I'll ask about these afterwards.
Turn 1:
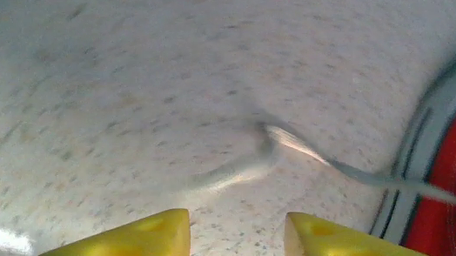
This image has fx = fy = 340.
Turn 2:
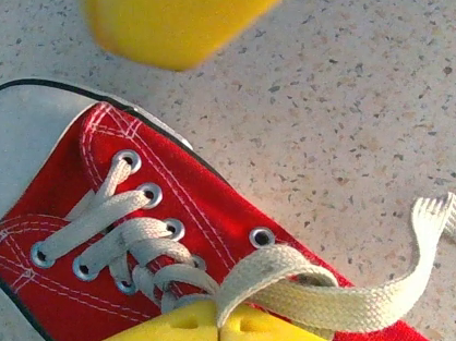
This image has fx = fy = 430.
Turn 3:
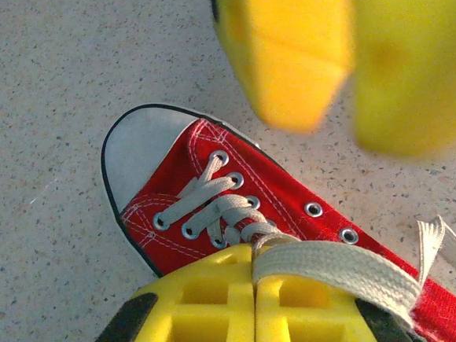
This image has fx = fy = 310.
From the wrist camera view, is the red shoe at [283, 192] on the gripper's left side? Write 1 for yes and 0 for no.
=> 0
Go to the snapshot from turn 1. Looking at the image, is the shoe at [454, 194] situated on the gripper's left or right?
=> Right
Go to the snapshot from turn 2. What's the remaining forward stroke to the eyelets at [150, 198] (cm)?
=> 6 cm
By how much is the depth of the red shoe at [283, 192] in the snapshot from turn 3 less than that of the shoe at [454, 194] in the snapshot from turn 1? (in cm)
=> 9 cm
